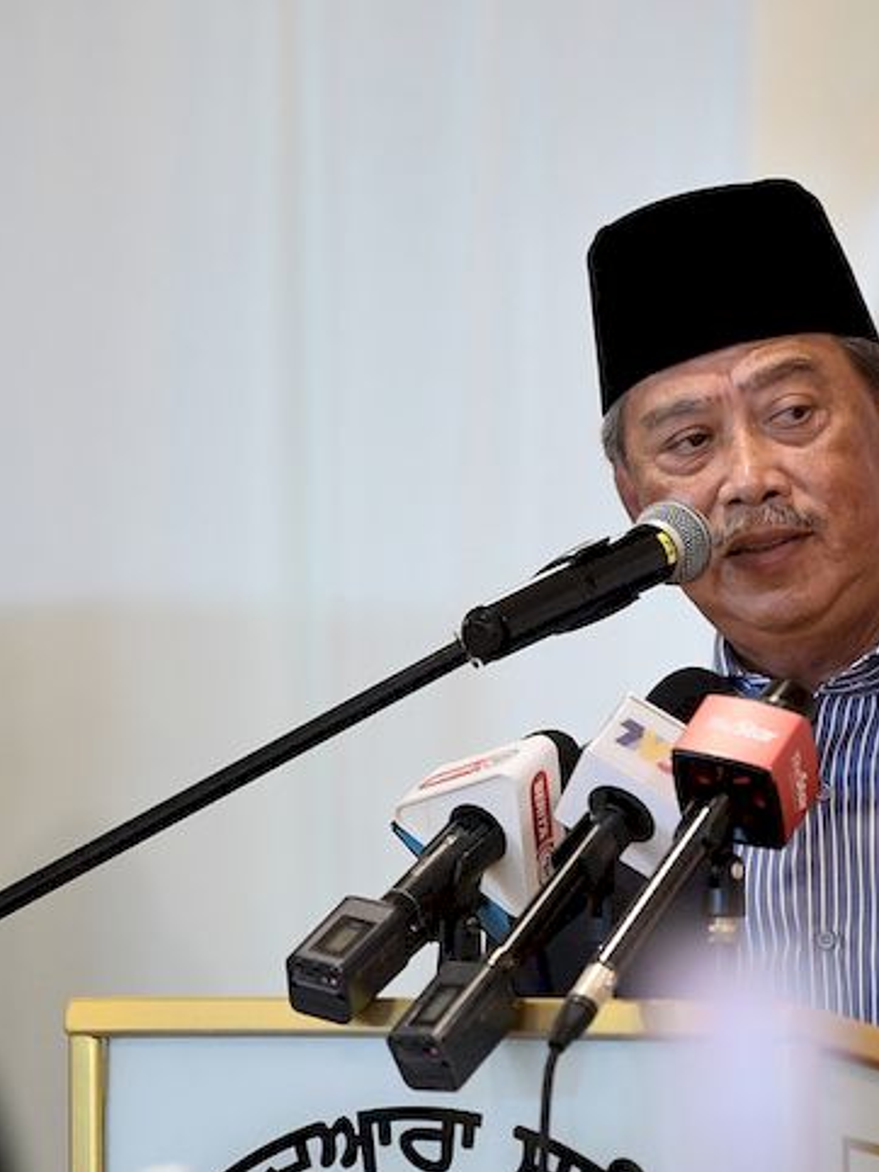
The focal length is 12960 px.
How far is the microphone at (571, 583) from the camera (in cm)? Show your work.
Opposite edges: (456, 642), (709, 528)
Physical span across the view ~ 16.0 cm
Span in the image = sqrt((709 - 456)**2 + (642 - 528)**2) = 277 px
Depth = focal length * physical span / span in the image = 12960 * 16.0 / 277 = 748.6 cm
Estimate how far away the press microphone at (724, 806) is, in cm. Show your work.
Opposite edges: (783, 683), (563, 1050)
Physical span across the view ~ 24.2 cm
Span in the image = sqrt((783 - 563)**2 + (1050 - 683)**2) = 428 px
Depth = focal length * physical span / span in the image = 12960 * 24.2 / 428 = 732.8 cm
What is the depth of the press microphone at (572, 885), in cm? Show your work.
Opposite edges: (713, 672), (425, 1091)
Physical span across the view ~ 28.7 cm
Span in the image = sqrt((713 - 425)**2 + (1091 - 672)**2) = 508 px
Depth = focal length * physical span / span in the image = 12960 * 28.7 / 508 = 732.2 cm
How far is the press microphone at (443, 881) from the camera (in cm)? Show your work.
Opposite edges: (552, 732), (342, 1023)
Physical span across the view ~ 20.4 cm
Span in the image = sqrt((552 - 342)**2 + (1023 - 732)**2) = 359 px
Depth = focal length * physical span / span in the image = 12960 * 20.4 / 359 = 736.4 cm
